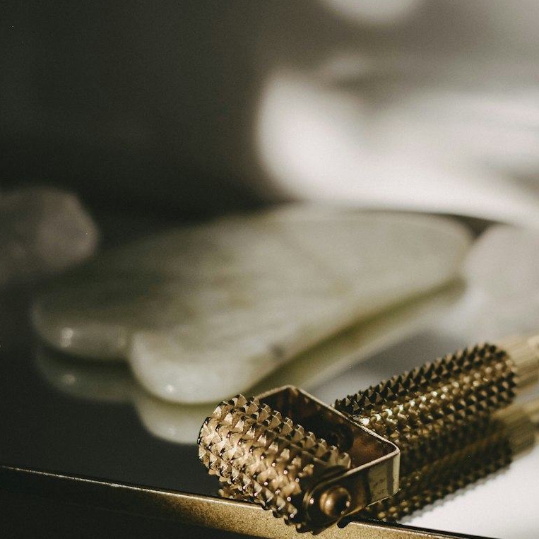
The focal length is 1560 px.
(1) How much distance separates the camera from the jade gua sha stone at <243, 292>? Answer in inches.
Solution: The camera is separated from the jade gua sha stone at <243, 292> by 10.6 inches.
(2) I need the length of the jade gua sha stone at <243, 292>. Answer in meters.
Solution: At its longest, the jade gua sha stone at <243, 292> measures roughly 0.076 meters.
